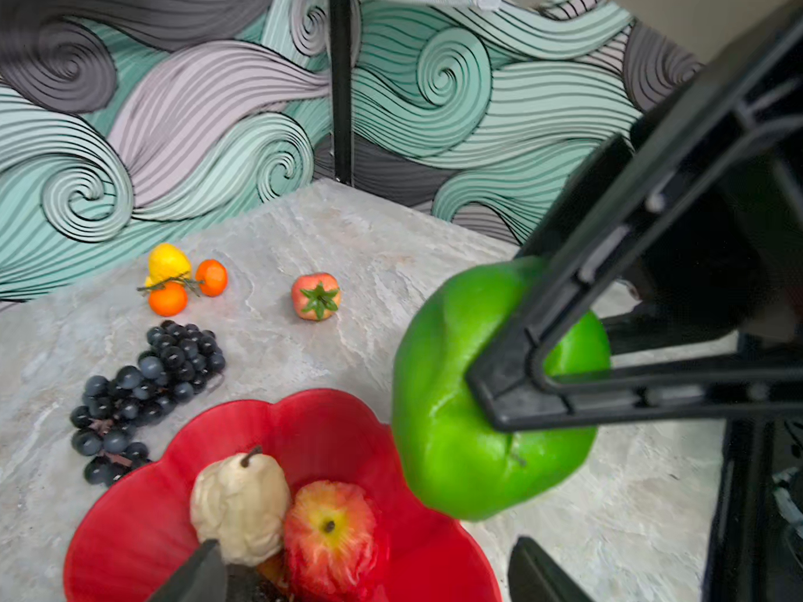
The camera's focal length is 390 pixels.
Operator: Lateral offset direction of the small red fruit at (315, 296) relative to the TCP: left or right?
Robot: left
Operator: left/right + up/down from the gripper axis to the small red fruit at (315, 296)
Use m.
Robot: left 0.059 m and down 0.087 m
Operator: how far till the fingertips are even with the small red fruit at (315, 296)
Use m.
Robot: 0.351 m
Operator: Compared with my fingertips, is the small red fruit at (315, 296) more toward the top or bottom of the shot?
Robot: top
